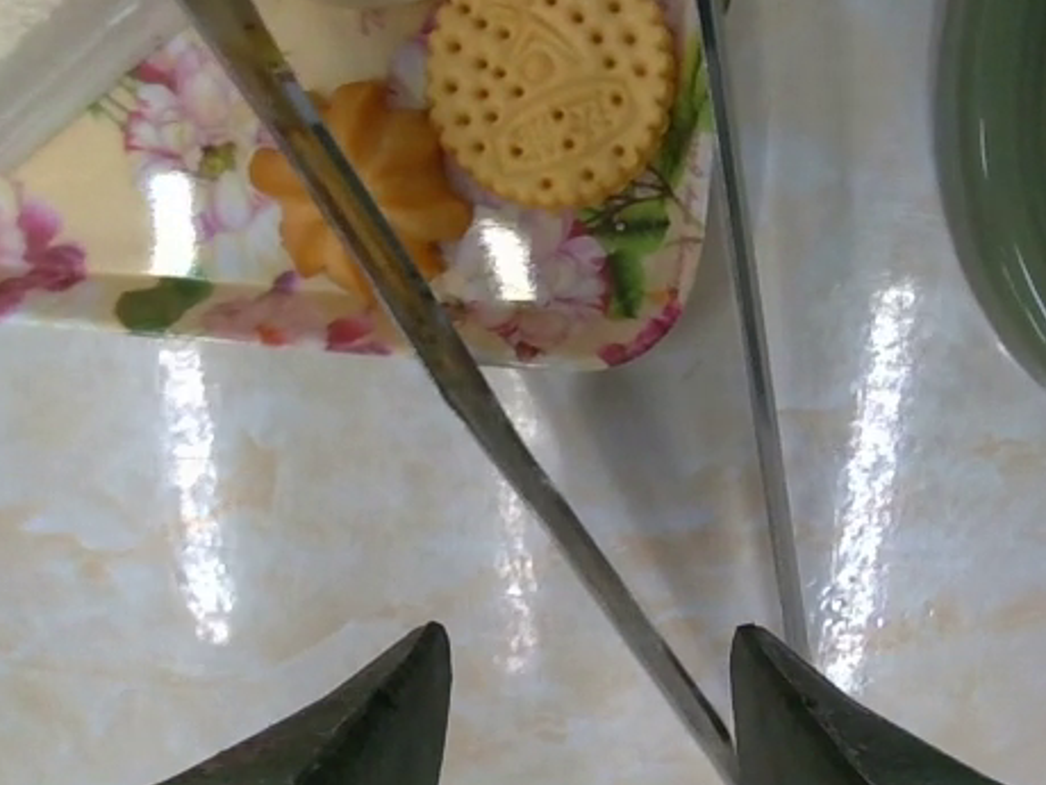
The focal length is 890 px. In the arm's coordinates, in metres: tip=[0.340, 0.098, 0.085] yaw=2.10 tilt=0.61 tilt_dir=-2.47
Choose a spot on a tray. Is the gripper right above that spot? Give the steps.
Tray: at (130, 228)
Going straight down, the gripper lands at: (623, 534)
Offset right in the image ≈ -0.111 m
Offset up in the image ≈ 0.070 m
Image right, in the arm's axes = (cos(yaw), sin(yaw)) = (cos(2.10), sin(2.10)) = (-0.505, 0.863)
Image up, in the arm's axes = (-sin(yaw), cos(yaw)) = (-0.863, -0.505)
Move = offset right · image right + offset up · image up = -0.111 · (-0.505, 0.863) + 0.070 · (-0.863, -0.505) = (-0.004, -0.131) m
Goal = tip + move = (0.340, 0.098) + (-0.004, -0.131) = (0.336, -0.033) m
Distance to move = √((-0.004)² + (-0.131)²) = 0.131 m
Lined up (within 0.02 m)? 0.131 ≥ 0.02, so no
